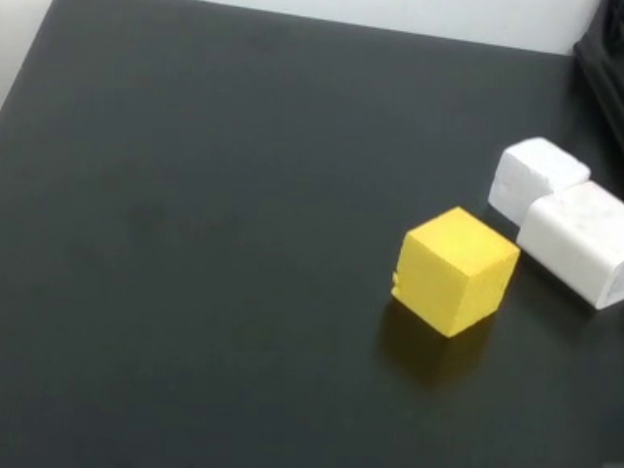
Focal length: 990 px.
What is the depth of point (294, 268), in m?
0.460
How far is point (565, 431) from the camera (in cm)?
40.2
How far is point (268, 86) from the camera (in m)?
0.593
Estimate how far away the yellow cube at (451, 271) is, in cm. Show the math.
Actual size ~ 5.0 cm
Edge pixels: (420, 317), (483, 225)
Apparent size = sqrt((483 - 420)**2 + (317 - 225)**2) = 112 px
Depth = focal length * actual size / apparent size = 990 * 5.0 / 112 = 44.2 cm
